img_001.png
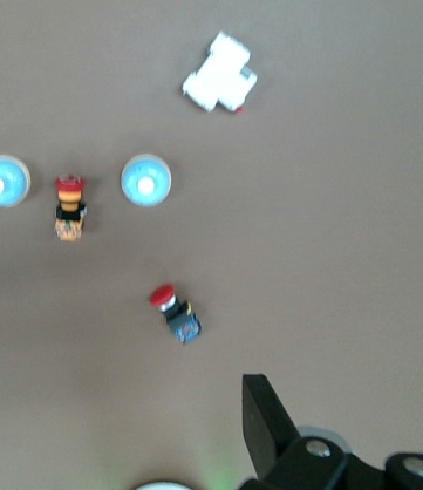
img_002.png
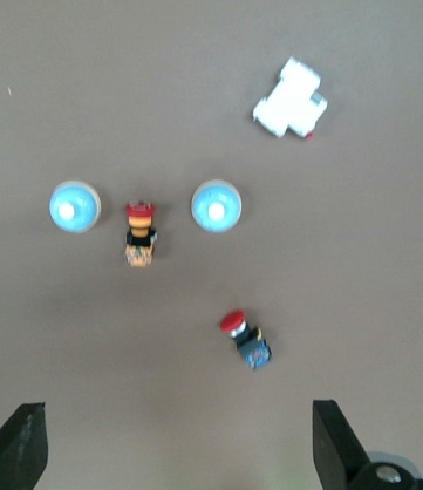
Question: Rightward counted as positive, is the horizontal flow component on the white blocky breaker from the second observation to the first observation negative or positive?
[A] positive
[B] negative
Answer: B

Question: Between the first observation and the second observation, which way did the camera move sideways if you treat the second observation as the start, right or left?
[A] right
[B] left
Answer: A

